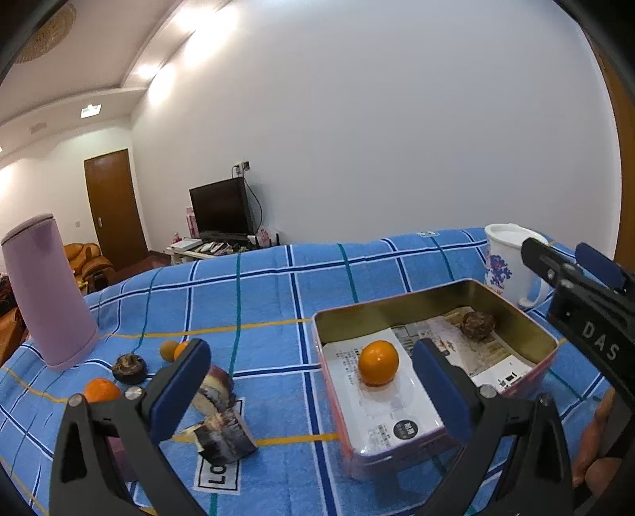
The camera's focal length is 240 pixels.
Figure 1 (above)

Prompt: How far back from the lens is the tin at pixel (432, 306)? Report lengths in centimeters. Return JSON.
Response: {"answer_cm": 25.6}

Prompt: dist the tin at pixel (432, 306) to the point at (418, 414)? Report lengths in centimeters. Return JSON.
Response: {"answer_cm": 13.6}

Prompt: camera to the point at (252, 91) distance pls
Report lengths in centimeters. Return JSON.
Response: {"answer_cm": 138.7}

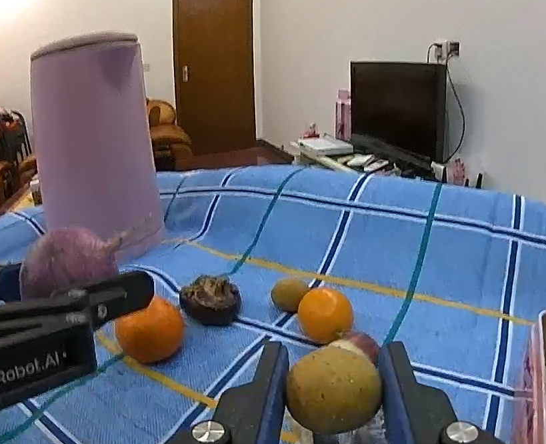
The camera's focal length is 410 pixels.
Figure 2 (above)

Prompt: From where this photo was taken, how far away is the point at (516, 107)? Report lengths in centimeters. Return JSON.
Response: {"answer_cm": 134.1}

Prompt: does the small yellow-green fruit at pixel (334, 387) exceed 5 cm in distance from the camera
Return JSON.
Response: {"answer": true}

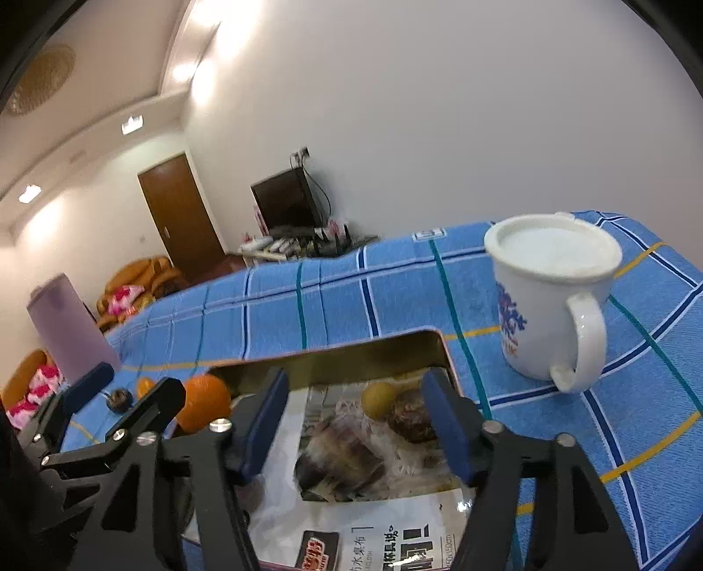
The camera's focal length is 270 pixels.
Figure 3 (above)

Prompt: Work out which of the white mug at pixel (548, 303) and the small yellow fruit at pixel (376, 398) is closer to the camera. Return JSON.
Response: {"answer": "white mug"}

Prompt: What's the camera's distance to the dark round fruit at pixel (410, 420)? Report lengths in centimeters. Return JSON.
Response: {"answer_cm": 14.5}

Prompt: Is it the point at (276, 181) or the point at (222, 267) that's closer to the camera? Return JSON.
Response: {"answer": "point at (276, 181)"}

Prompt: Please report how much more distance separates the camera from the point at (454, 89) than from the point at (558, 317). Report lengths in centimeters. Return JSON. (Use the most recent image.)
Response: {"answer_cm": 64.5}

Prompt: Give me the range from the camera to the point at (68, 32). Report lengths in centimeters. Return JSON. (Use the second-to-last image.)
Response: {"answer_cm": 364.6}

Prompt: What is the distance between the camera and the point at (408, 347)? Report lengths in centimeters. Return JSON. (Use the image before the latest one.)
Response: {"answer_cm": 25.4}

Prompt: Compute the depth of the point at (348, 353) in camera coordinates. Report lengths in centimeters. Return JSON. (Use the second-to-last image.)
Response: {"answer_cm": 10.7}

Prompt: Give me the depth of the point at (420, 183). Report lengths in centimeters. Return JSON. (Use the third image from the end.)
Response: {"answer_cm": 107.9}

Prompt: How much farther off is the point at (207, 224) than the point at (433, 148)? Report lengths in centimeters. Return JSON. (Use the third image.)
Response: {"answer_cm": 287.4}

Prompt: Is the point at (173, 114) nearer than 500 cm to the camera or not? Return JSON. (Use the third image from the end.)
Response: {"answer": true}

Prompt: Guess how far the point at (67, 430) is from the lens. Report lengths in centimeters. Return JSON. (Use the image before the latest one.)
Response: {"answer_cm": 19.0}

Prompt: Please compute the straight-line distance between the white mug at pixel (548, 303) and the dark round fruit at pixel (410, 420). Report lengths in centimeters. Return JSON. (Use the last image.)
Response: {"answer_cm": 10.5}

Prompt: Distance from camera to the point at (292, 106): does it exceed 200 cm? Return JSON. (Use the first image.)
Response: {"answer": false}

